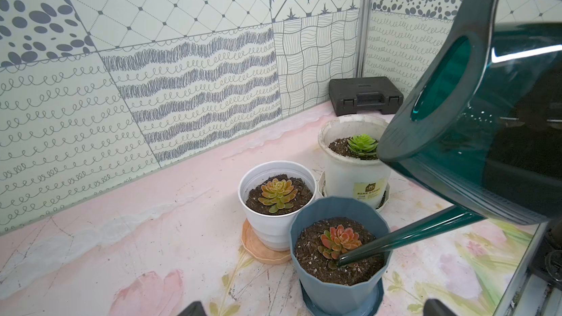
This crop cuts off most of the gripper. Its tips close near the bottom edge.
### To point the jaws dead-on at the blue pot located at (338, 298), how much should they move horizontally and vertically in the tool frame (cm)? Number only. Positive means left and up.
[-3, -15]

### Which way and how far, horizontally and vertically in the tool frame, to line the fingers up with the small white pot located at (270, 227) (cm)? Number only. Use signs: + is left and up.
[7, -12]

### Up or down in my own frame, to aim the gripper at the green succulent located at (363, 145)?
down

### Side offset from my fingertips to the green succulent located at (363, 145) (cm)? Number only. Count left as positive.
-10

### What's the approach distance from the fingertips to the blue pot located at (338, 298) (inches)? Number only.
5

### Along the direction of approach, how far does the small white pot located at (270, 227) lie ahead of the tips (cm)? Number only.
22

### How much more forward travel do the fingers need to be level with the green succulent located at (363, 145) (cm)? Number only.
37

